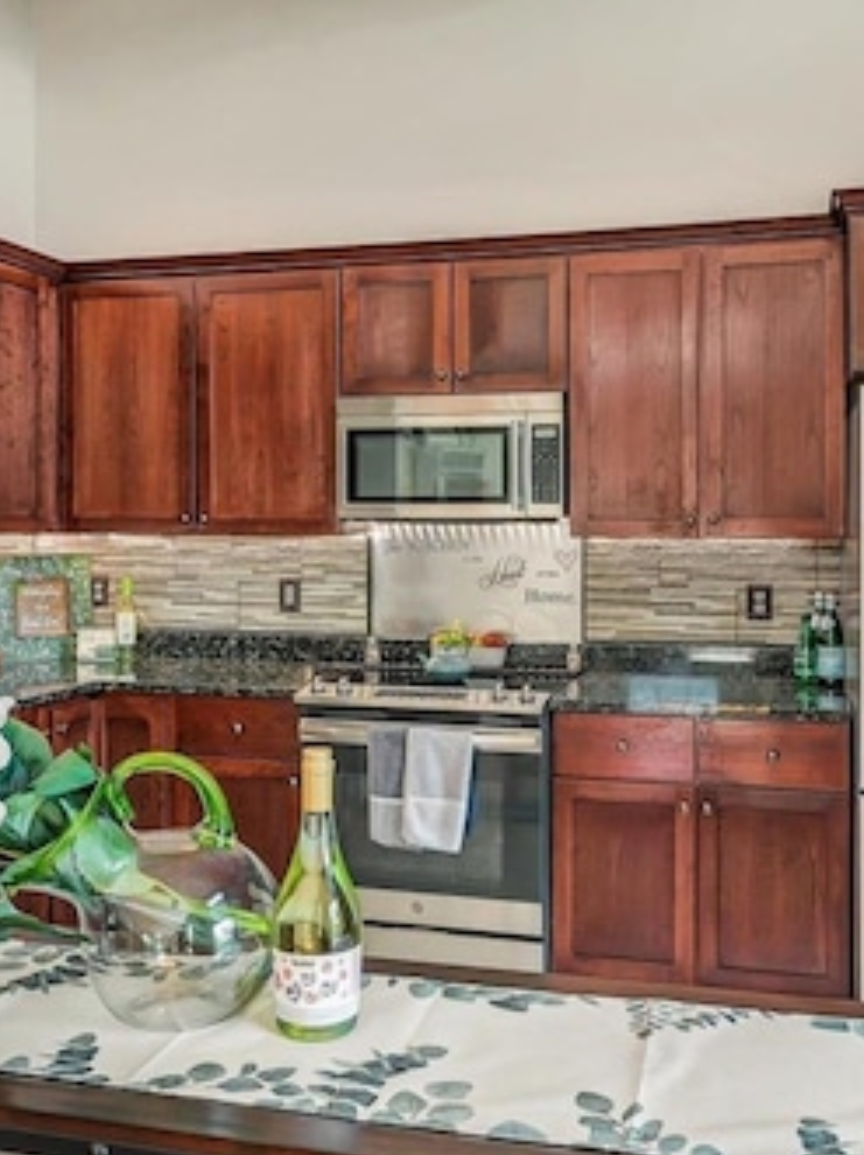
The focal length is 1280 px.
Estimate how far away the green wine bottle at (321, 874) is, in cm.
143.9
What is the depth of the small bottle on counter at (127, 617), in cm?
477.7
